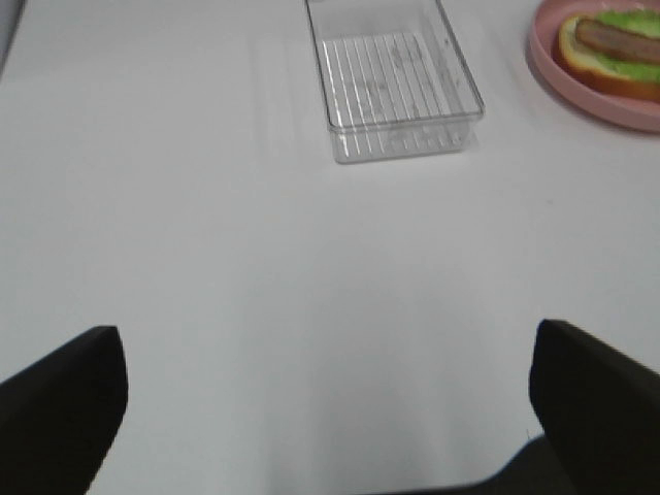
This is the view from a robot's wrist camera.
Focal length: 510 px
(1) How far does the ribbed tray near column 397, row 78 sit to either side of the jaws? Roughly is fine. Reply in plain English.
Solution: The lateral move that lines the hand up with the ribbed tray near column 397, row 78 is 3 inches right.
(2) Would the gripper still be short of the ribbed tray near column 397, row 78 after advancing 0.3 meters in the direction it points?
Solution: Yes
